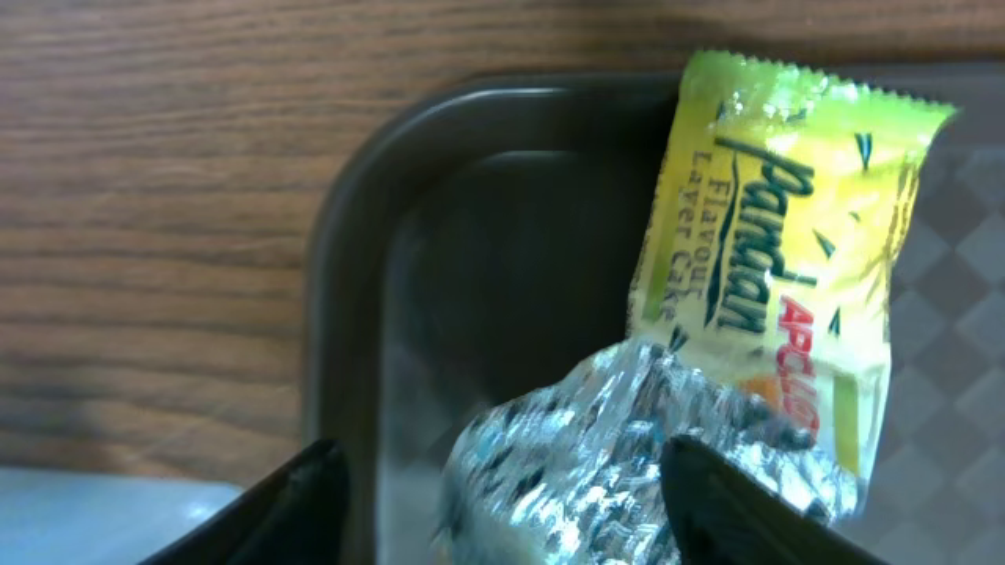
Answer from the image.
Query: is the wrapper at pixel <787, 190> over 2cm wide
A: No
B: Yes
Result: B: Yes
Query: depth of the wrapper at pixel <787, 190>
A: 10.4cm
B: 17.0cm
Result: A: 10.4cm
